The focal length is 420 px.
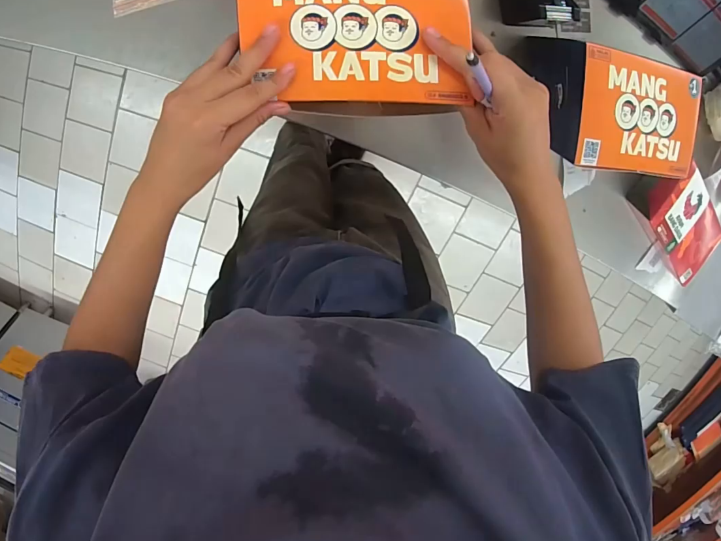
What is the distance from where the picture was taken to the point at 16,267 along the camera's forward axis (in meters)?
1.45

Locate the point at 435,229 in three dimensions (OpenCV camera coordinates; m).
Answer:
(0.265, -0.138, 1.455)

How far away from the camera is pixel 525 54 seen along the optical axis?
15.22 inches

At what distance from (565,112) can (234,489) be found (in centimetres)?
38.9

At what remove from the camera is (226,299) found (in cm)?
52.8

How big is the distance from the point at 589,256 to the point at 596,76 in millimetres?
310

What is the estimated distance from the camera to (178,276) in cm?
153.5

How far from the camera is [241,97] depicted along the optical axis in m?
0.26

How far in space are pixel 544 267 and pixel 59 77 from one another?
58.66 inches

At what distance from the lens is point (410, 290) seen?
1.536 feet

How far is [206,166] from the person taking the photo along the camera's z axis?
28.3 centimetres

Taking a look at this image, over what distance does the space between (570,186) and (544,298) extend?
21.0 cm

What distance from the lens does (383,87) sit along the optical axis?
0.28 metres

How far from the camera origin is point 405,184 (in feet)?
4.56

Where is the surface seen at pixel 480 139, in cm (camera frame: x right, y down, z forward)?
(9.2, -9.4, 29.3)

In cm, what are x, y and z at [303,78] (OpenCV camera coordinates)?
(-3.7, -13.8, 27.8)

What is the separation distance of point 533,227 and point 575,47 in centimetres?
16.6
